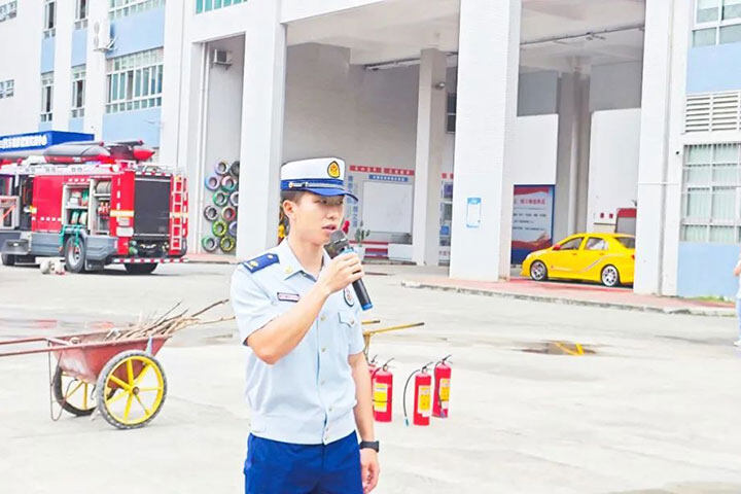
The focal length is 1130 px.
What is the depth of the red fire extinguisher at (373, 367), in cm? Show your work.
Opposite edges: (372, 356), (372, 378)
Actual size ≈ 18.0 cm
Size in pixels = 378 - 356 = 22 px
Depth = focal length · actual size / size in pixels = 1130 · 18.0 / 22 = 924.5 cm
